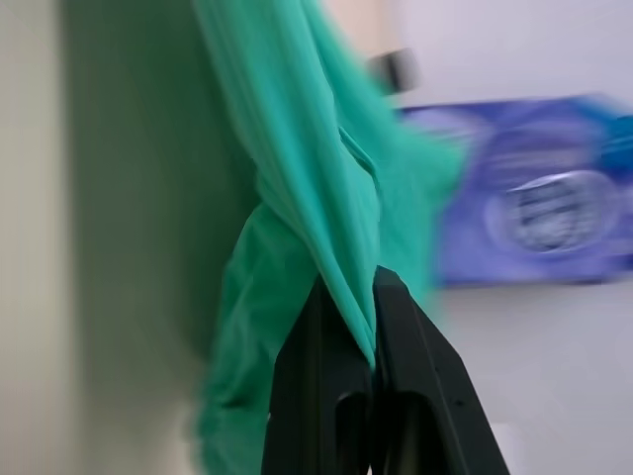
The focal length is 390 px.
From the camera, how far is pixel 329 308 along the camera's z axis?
0.068 meters

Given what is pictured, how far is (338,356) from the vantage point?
6.3 centimetres

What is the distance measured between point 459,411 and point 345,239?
0.032 meters

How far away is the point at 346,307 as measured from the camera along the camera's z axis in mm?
66

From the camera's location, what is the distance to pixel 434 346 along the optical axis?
2.57 inches

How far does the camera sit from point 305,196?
0.068 metres

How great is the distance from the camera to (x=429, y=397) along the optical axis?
2.34 inches

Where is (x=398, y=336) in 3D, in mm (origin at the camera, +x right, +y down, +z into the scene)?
(14, 17, 66)

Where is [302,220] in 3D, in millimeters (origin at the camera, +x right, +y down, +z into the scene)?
(-2, -3, 69)

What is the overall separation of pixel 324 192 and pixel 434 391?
3.7 cm

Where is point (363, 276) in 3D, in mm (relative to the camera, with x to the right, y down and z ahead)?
(9, 7, 69)

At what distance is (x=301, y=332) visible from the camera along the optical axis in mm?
65

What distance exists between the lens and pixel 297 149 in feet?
0.226

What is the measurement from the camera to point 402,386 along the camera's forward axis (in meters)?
0.060
